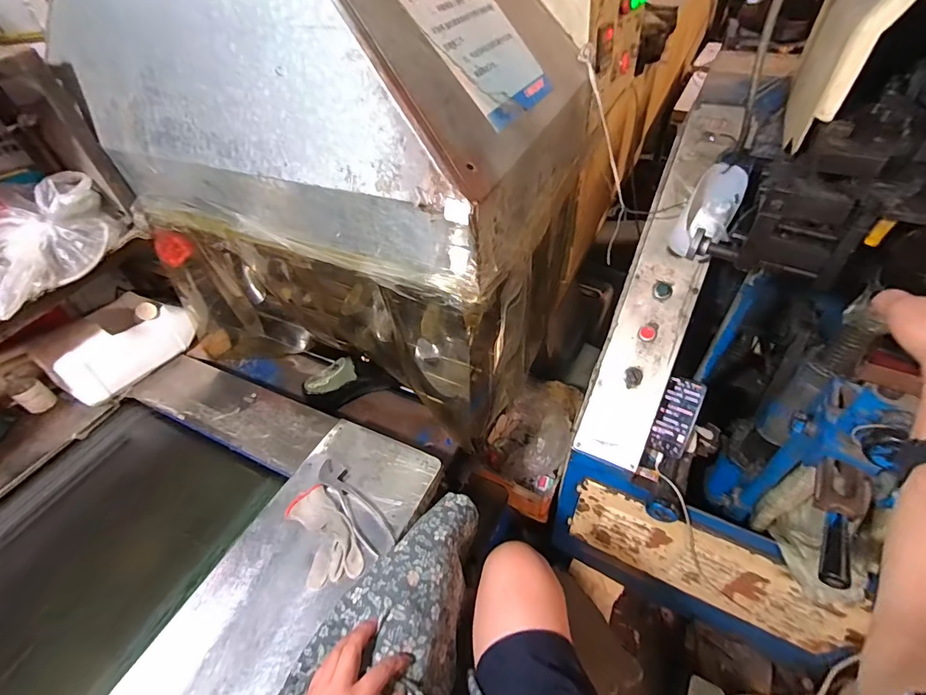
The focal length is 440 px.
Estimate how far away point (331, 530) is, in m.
0.66
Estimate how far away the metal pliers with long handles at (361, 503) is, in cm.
69.7
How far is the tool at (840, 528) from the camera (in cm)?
49.7
